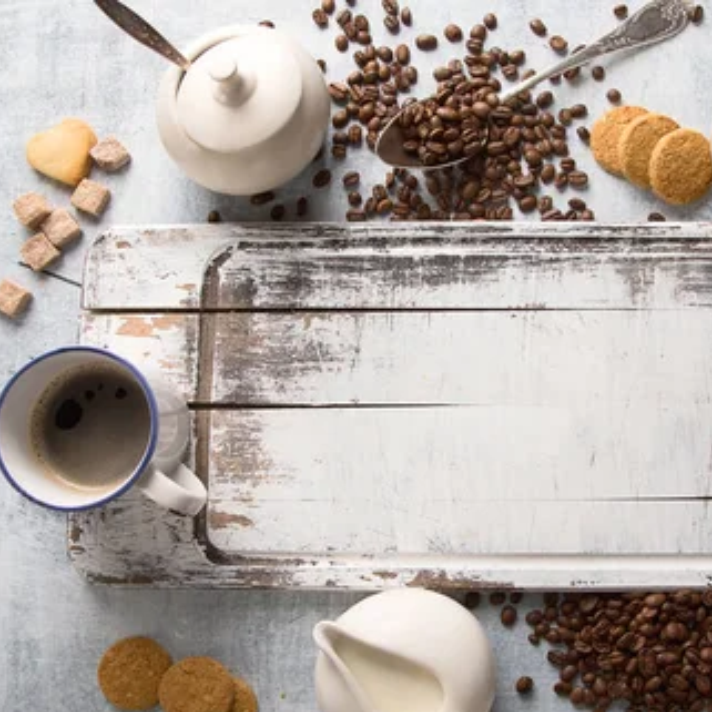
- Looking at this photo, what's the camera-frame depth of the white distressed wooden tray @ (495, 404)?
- ~77.2 centimeters
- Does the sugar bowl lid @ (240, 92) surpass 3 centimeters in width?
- yep
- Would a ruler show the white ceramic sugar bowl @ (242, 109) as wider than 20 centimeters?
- nope
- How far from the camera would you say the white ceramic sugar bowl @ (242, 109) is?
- ~70.8 centimeters
